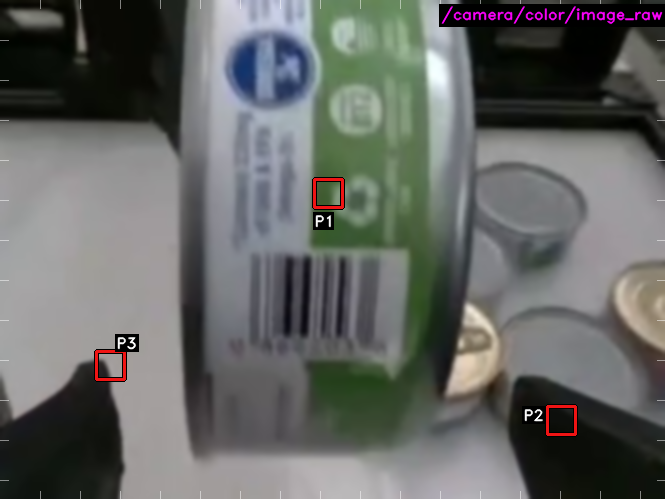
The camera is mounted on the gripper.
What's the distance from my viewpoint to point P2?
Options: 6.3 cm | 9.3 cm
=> 9.3 cm
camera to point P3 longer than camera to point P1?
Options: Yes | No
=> Yes
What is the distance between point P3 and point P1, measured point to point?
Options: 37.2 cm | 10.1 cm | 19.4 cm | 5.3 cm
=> 37.2 cm
